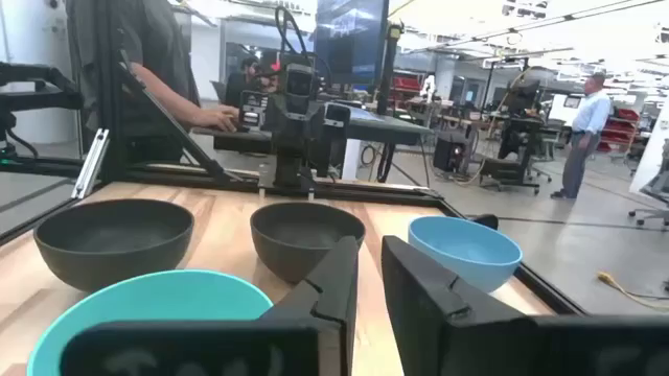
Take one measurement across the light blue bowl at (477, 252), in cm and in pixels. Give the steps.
True span ~ 14.8 cm
Opposite edges: (423, 217), (511, 275)
Span in the image = sqrt((511 - 423)**2 + (275 - 217)**2) = 105 px
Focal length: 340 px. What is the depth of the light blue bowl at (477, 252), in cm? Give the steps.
Depth = focal length * true span / span in the image = 340 * 14.8 / 105 = 47.9 cm
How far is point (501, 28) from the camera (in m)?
4.616
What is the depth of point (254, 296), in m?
0.284
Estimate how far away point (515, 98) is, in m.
4.304
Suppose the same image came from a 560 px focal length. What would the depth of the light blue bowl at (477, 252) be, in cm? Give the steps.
Depth = focal length * true span / span in the image = 560 * 14.8 / 105 = 78.9 cm
